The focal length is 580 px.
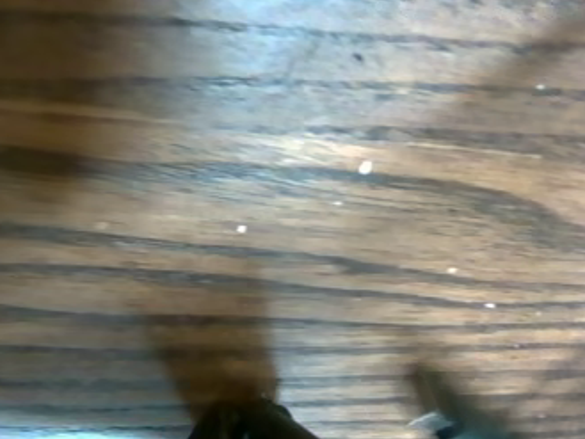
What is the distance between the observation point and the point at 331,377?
9.8 centimetres

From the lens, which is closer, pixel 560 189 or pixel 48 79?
pixel 48 79

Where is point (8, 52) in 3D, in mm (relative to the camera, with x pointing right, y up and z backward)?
(-31, 18, -62)

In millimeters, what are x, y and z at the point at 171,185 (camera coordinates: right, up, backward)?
(-16, 4, -74)

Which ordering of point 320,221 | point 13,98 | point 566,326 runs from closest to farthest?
point 13,98 → point 320,221 → point 566,326

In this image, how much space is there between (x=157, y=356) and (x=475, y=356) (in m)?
0.058

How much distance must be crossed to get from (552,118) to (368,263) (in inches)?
1.39

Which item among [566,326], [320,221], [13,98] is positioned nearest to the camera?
[13,98]

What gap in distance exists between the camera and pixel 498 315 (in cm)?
10.5

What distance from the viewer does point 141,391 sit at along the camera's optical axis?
3.40 inches

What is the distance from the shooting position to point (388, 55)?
77 mm

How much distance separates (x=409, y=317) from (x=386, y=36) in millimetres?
46

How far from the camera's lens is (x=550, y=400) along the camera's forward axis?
121 mm

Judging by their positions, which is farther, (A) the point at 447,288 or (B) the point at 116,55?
(A) the point at 447,288

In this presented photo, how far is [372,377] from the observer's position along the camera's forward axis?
101mm

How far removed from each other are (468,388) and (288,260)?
1.95 inches

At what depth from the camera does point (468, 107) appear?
0.085m

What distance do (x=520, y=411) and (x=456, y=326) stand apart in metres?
0.031

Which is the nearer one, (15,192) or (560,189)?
(15,192)

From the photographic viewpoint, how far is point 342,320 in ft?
0.308

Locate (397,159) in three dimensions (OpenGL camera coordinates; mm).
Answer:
(15, 9, -84)

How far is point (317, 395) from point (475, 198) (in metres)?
0.042

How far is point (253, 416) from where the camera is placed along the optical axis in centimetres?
8.7
